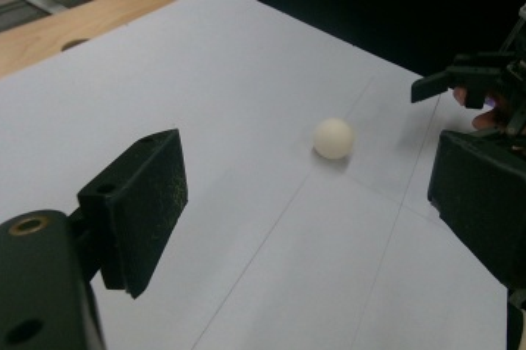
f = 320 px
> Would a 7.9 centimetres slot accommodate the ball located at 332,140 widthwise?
yes
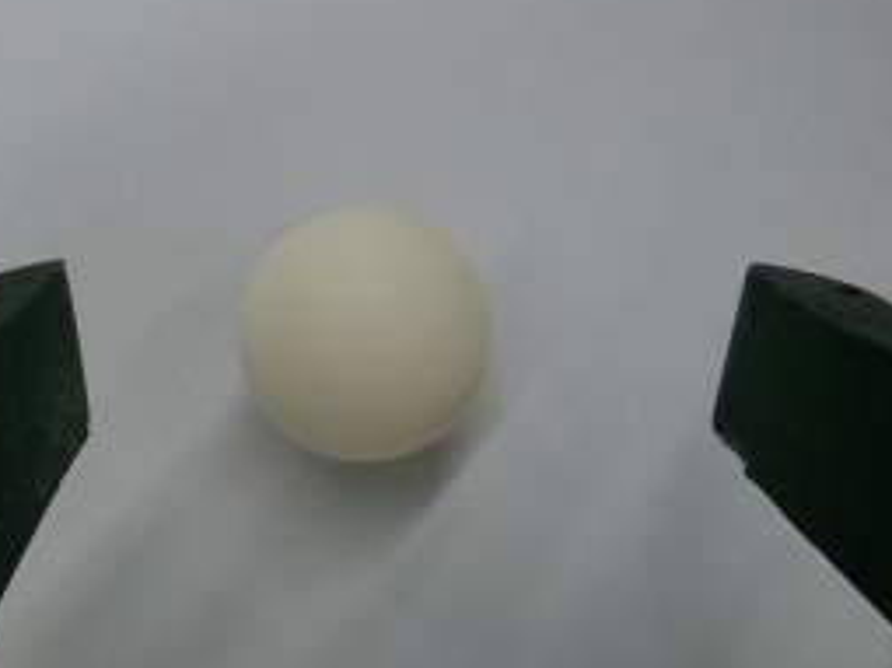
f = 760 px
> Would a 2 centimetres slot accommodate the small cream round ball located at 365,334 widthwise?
no
